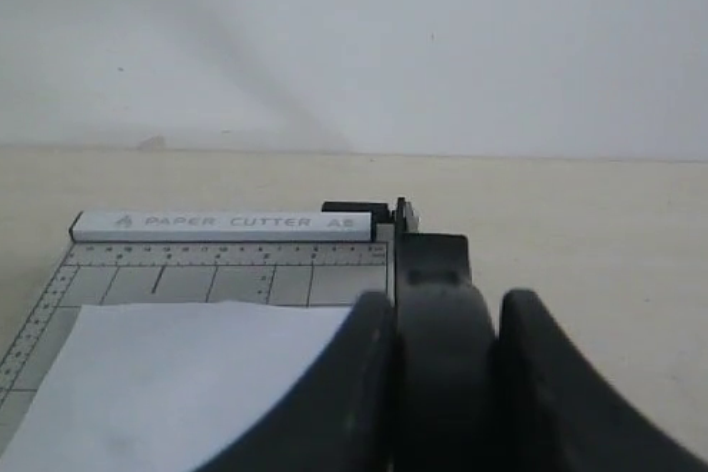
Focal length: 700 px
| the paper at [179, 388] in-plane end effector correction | Left by 11.3cm; down by 13.1cm. |
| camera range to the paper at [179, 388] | 30.7cm. |
